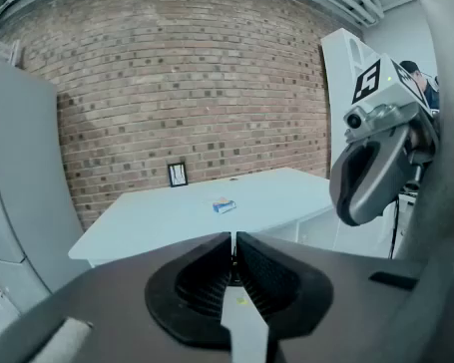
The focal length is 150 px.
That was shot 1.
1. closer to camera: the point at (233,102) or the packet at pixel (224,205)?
the packet at pixel (224,205)
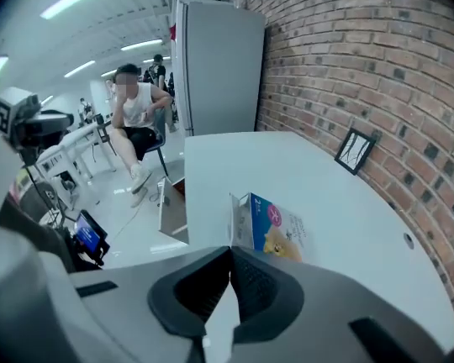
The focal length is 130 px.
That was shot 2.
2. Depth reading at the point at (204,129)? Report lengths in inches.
35.5 inches
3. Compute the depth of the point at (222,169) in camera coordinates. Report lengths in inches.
14.8 inches
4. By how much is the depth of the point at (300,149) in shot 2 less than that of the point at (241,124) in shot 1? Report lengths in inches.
19.6 inches
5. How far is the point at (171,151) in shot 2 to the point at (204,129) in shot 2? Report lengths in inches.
59.1 inches
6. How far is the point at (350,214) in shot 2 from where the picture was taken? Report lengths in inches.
9.3 inches
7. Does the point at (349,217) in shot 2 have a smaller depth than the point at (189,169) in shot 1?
yes
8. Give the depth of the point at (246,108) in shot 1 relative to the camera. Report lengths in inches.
38.7 inches
